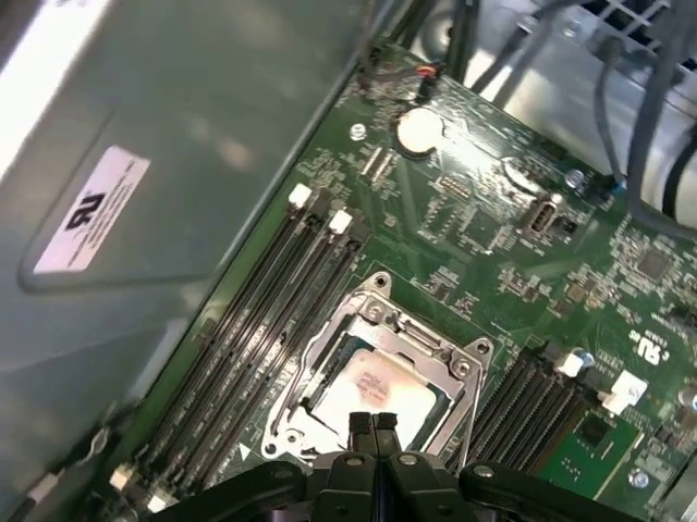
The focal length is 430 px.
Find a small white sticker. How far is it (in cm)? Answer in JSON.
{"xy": [114, 178], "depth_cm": 9.0}
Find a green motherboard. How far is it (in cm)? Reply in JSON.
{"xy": [586, 283], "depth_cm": 19.5}
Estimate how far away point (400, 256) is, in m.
0.199
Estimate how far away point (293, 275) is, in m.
0.198
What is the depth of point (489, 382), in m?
0.198
